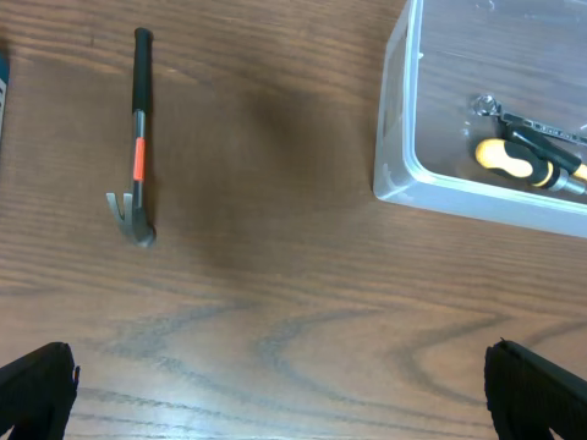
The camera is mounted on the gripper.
the spot at (318, 287) observed depth: 12.7 inches
the spot at (7, 380) camera range: 2.8 inches
3D dist the spot at (49, 23) to the spot at (412, 269): 14.6 inches
distance camera to the spot at (412, 269): 13.3 inches
